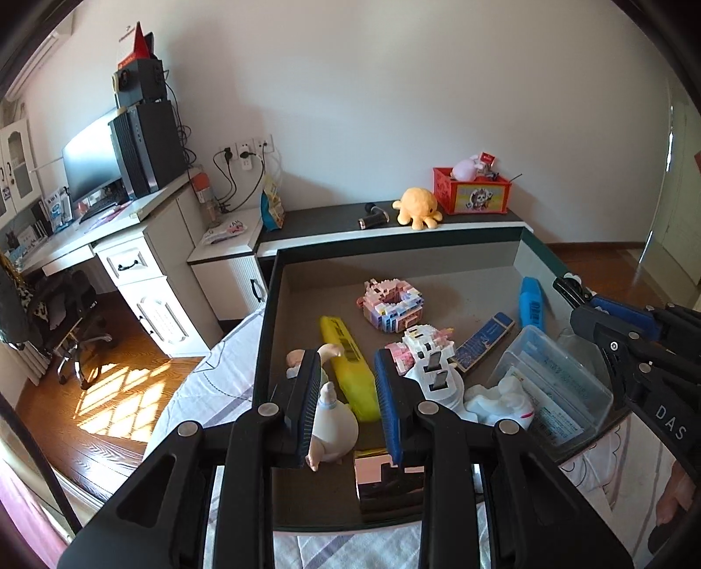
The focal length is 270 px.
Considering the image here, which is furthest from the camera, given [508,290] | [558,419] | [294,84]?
[294,84]

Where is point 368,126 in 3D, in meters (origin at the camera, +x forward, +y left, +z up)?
(1.015, -0.102, 0.702)

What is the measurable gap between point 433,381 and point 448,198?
109.2 cm

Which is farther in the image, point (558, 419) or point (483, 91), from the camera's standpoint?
point (483, 91)

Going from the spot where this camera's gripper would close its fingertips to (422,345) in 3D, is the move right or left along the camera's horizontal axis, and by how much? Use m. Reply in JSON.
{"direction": "right", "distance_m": 0.052}

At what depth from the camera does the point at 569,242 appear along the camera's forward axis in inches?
56.84

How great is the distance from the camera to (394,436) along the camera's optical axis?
71 millimetres

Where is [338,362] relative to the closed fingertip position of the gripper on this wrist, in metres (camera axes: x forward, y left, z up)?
(0.050, 0.004, -0.016)

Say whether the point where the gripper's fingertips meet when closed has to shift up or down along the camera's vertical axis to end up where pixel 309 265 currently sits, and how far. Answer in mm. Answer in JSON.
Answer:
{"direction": "up", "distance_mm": 58}

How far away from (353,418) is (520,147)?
153.5 centimetres

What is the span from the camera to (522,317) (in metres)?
0.213

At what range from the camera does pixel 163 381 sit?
990 millimetres

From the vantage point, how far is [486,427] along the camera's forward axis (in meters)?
0.069

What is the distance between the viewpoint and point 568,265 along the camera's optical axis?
1351 millimetres

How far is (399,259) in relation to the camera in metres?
0.269

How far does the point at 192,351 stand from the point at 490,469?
49.57 inches

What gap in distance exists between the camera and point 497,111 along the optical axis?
3.110 ft

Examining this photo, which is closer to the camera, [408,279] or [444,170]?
[408,279]

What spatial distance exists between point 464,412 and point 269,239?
101.2 centimetres

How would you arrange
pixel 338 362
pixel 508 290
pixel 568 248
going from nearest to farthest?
pixel 338 362 → pixel 508 290 → pixel 568 248

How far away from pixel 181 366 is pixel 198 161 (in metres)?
0.964

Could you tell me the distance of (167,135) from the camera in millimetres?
791

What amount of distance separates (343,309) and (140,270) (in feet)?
2.893

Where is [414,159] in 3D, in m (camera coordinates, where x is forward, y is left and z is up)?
(1.117, -0.323, 0.595)

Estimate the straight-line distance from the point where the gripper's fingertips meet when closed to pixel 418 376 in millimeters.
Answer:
43

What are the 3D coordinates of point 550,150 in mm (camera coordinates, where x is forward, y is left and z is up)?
(1044, -1172, 785)

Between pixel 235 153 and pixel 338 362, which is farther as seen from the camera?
pixel 235 153
